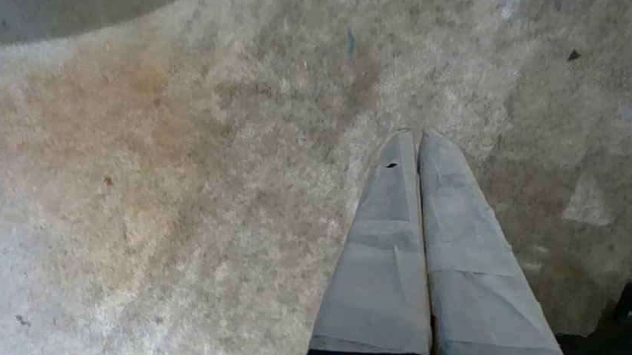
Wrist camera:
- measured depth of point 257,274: 23.5 inches
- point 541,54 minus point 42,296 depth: -4.5 inches
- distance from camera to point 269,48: 21.8 inches
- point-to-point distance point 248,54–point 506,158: 12.4 inches
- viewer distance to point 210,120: 22.6 inches
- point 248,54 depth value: 22.0 inches
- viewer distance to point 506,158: 21.3 inches
